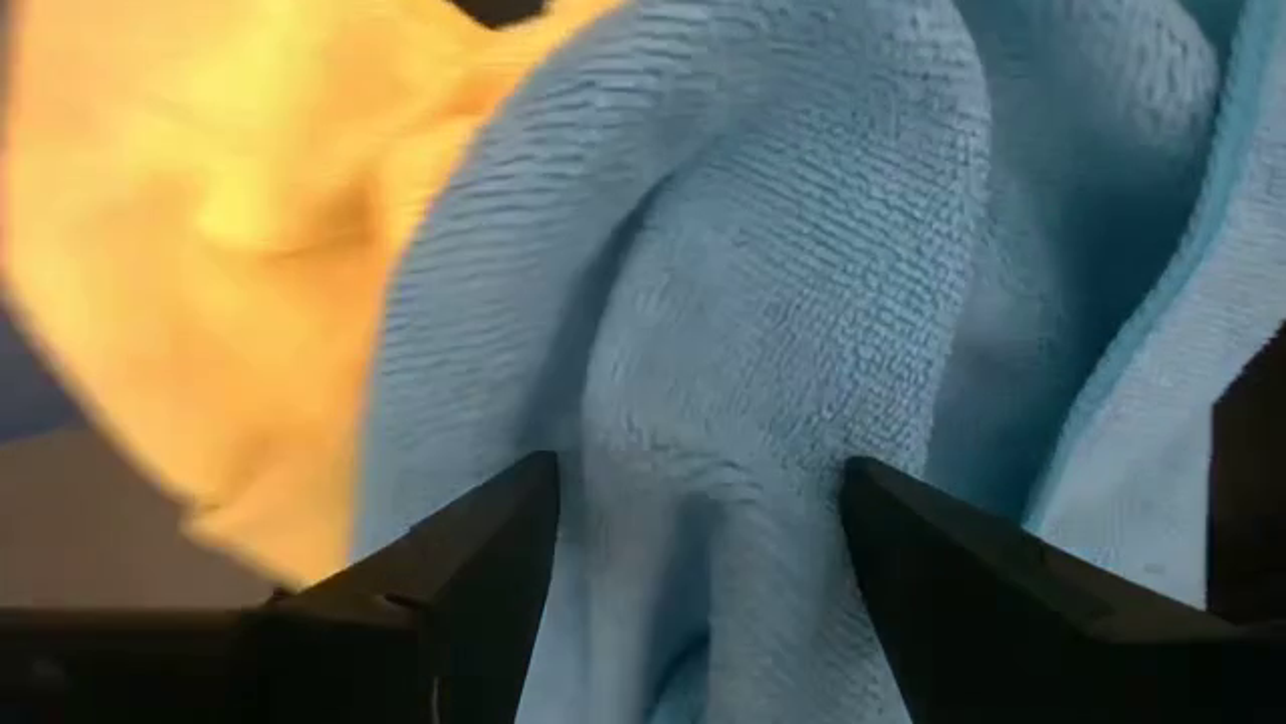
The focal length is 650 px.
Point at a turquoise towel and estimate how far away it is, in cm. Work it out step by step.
Pixel: (806, 363)
Edges: (378, 361), (1244, 361)
Size in the image = 1244 - 378 = 866 px
True size ≈ 14.7 cm
Depth = focal length · true size / size in the image = 650 · 14.7 / 866 = 11.0 cm
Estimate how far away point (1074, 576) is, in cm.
6.6
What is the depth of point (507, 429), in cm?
10.8
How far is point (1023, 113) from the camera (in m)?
0.106
